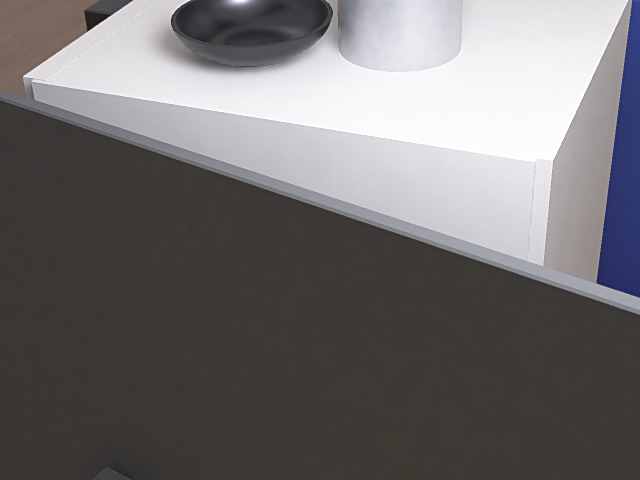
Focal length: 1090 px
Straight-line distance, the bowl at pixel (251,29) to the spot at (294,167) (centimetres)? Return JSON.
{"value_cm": 13.5}
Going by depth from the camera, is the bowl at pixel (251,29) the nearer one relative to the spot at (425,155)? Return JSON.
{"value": false}
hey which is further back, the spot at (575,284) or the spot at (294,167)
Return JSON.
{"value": "spot at (294,167)"}
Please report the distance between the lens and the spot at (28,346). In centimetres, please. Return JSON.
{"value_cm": 58.2}
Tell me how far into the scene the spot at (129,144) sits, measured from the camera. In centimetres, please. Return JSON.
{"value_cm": 45.0}
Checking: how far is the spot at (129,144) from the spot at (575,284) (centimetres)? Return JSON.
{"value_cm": 19.5}
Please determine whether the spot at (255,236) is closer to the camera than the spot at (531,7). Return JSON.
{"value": true}
